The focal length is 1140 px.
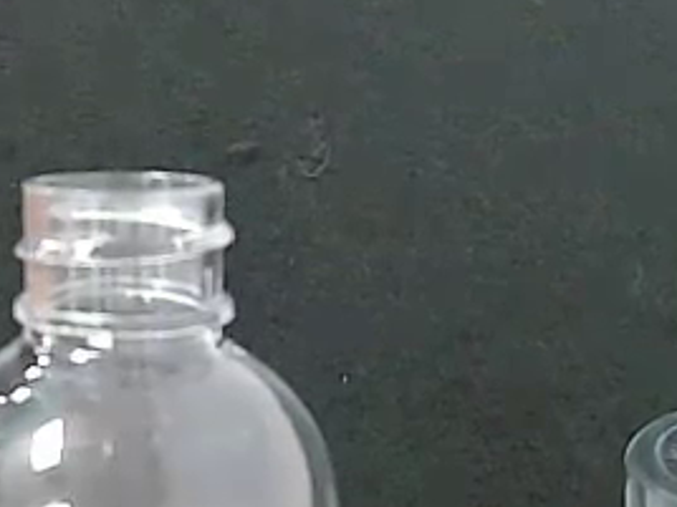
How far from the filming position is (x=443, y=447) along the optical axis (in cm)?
25.7

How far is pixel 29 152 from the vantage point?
306mm

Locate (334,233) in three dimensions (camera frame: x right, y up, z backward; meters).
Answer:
(-0.001, 0.005, -0.295)

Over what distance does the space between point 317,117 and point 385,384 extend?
0.087 metres

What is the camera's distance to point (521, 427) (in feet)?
0.863

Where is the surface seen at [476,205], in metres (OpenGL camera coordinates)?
(0.034, 0.012, -0.304)

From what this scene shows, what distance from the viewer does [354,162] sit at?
31.0cm

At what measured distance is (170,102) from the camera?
1.051ft

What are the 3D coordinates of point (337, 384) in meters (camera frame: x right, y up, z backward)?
(0.000, -0.030, -0.266)

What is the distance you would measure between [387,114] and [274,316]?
0.074 meters

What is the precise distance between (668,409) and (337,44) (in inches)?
5.46

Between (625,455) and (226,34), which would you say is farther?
(226,34)

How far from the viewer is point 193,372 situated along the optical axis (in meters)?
0.129

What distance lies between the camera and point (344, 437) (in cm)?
25.6

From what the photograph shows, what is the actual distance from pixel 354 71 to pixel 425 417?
113 millimetres

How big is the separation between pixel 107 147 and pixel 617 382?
0.467ft

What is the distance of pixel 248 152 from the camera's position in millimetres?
311

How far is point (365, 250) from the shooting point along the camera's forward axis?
0.958ft

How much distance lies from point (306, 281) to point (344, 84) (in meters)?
0.069
